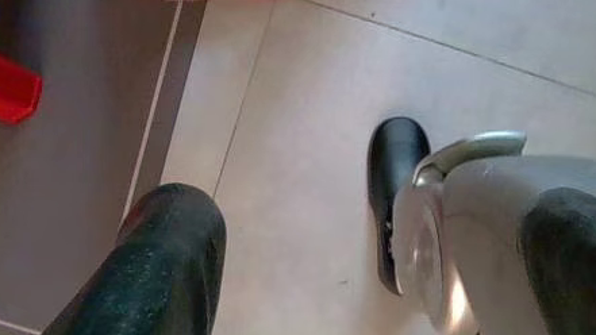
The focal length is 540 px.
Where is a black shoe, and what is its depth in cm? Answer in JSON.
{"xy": [398, 146], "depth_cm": 59.5}
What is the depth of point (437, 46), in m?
0.617
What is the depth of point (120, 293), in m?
0.063
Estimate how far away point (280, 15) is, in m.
0.614
